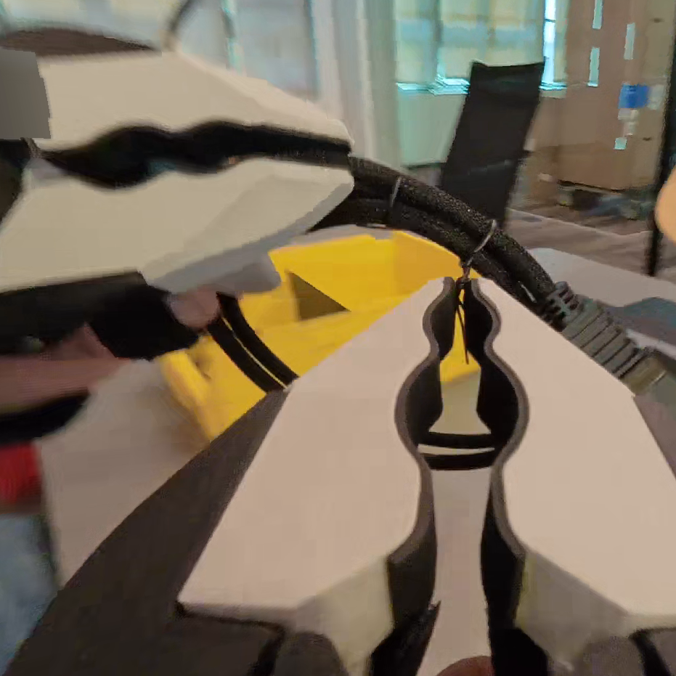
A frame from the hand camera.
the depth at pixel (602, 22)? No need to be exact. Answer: 3494 millimeters or so.
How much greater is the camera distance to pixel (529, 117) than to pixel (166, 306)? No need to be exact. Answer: About 1060 millimeters.
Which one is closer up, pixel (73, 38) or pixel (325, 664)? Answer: Pixel (325, 664) is the nearer one.
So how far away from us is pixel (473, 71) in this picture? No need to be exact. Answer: That's 1532 millimeters.
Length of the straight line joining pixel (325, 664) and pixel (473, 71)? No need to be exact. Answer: 1696 millimeters or so.
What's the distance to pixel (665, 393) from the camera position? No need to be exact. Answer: About 143 millimeters from the camera.
